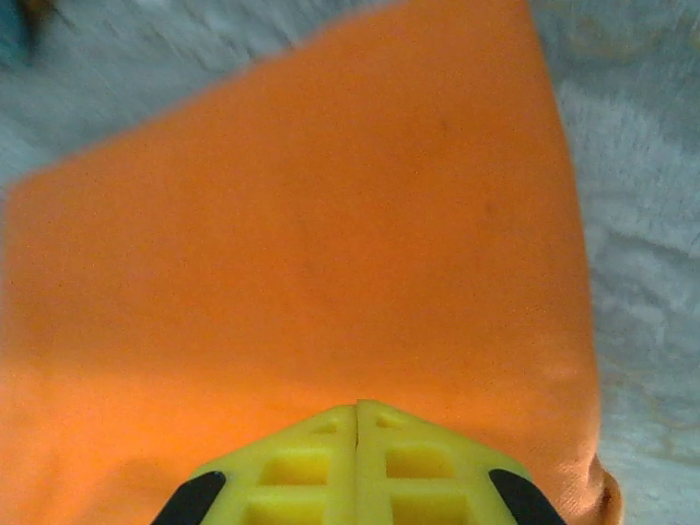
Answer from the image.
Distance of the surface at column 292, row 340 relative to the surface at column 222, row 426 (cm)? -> 6.4
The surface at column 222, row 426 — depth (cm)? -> 22.7
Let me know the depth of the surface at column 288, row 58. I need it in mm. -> 220
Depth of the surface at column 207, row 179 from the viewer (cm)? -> 23.0
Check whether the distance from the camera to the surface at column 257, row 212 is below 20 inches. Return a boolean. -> True
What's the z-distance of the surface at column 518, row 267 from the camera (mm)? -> 179
